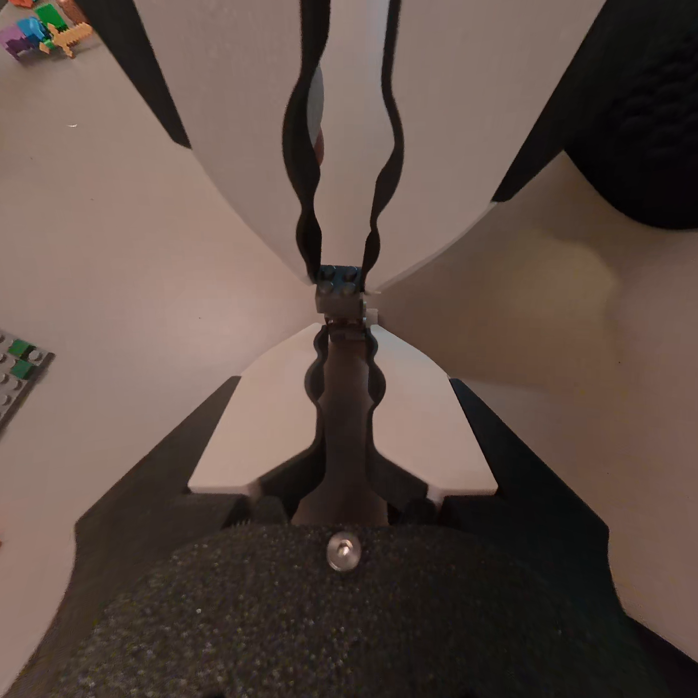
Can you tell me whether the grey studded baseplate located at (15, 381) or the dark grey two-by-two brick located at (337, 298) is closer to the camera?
The dark grey two-by-two brick.

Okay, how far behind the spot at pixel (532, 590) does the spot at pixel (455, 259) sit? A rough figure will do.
12 centimetres.

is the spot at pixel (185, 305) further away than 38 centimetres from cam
No.

